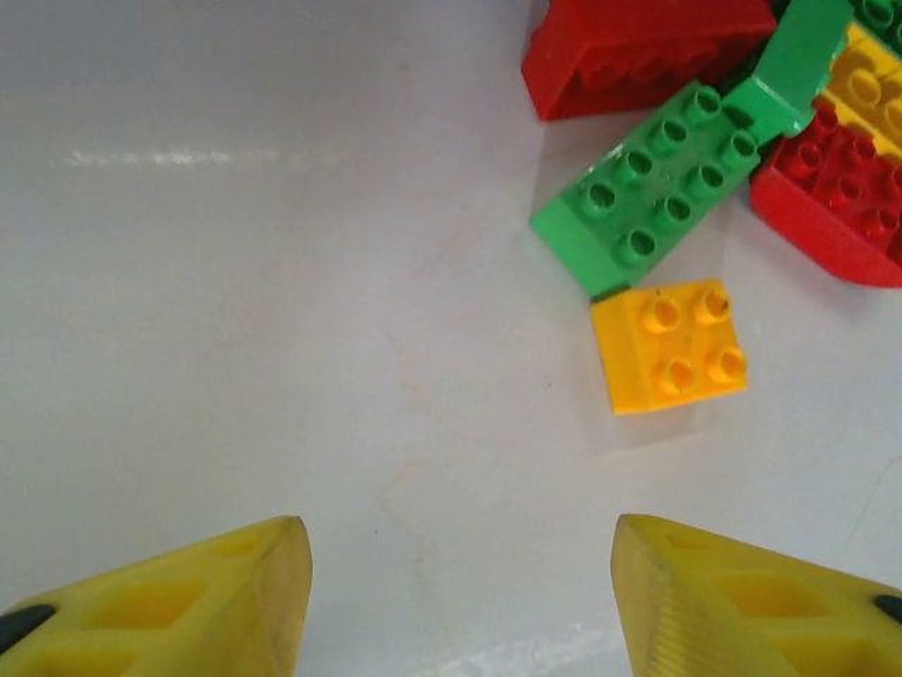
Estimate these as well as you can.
Would a sideways shift to the camera's right take the gripper away from or toward the longer green brick at (663, 191)? -> Toward
Turning the camera which way, left or right, would succeed in moving the small yellow four-stud brick at (670, 346) toward the centre of the frame? -> Right
